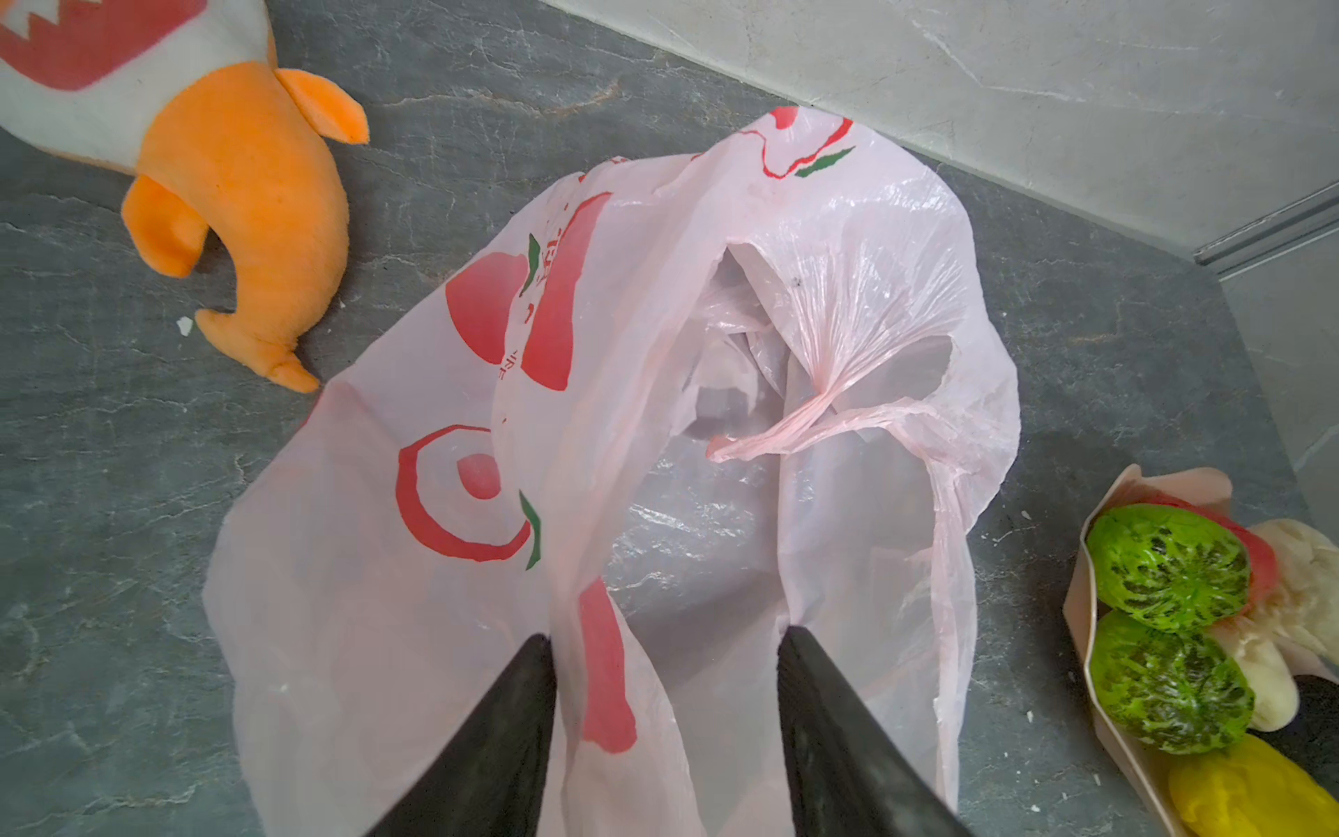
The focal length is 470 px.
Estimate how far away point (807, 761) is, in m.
0.07
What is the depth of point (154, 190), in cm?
23.0
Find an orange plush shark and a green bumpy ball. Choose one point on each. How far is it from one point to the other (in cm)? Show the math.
Orange plush shark: pixel (150, 88), depth ≈ 20.7 cm
Green bumpy ball: pixel (1169, 562), depth ≈ 27.0 cm
Offset in the image plane ≈ 56.1 cm
Depth offset = 27.0 - 20.7 = 6.3 cm
Straight-line distance = sqrt(offset in the image plane^2 + depth offset^2) = sqrt(56.1^2 + 6.3^2) = 56.5 cm
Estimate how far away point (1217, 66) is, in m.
0.42
